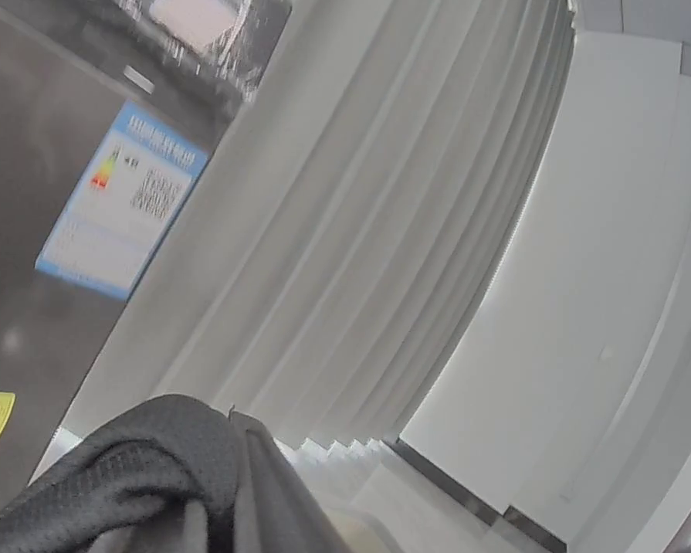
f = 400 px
The depth of the spot at (298,236) is 0.991 m.
Comparing how far the spot at (425,106) and the spot at (327,66) are from the camera, the farther is the spot at (425,106).
The camera is separated from the spot at (488,529) by 2.007 m.
The spot at (467,350) and the spot at (560,58) are 1.758 m apart.
Seen from the camera, the spot at (160,108) lies at a depth of 0.195 m.
The spot at (560,58) sits 2.147 m from the camera.
